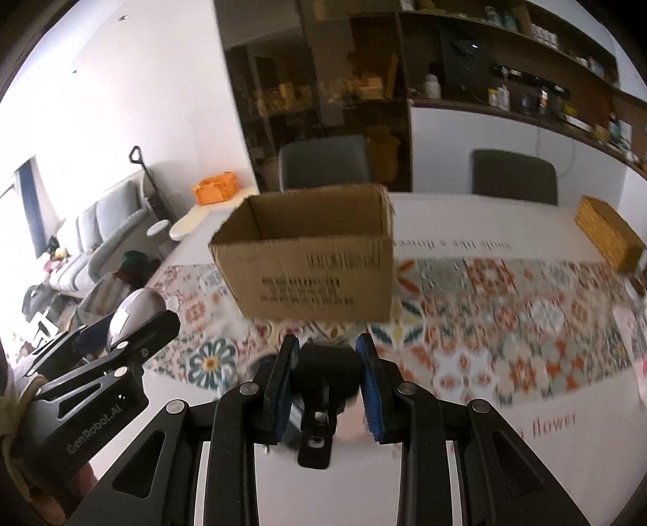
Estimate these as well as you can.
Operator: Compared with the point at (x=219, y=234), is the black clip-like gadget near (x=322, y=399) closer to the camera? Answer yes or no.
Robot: yes
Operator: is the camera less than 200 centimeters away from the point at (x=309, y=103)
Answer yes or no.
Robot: yes
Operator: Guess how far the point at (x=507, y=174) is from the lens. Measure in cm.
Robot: 57.1 centimeters
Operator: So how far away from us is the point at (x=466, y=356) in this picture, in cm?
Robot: 28.8 centimeters
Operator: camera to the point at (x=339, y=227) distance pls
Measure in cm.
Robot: 40.9 centimeters
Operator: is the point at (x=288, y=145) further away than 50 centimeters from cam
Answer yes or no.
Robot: yes
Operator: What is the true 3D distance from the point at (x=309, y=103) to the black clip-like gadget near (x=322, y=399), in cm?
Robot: 129.6 centimeters
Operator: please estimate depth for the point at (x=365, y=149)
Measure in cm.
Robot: 90.0 centimeters
